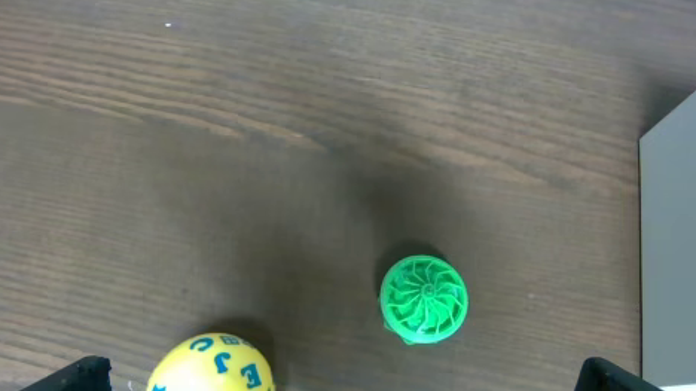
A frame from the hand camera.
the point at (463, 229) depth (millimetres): 330
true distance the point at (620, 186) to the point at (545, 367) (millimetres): 148
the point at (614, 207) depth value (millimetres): 345
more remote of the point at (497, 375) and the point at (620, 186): point at (620, 186)
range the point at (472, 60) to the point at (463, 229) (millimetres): 148
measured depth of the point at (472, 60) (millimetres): 394
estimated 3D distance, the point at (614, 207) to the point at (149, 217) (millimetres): 324
